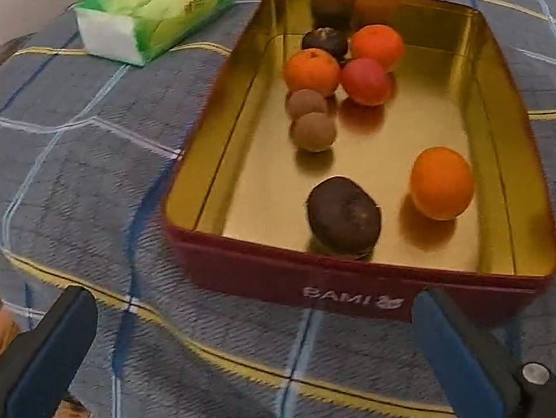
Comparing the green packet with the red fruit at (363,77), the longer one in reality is the green packet.
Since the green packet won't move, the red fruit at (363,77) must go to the left in the image to meet it.
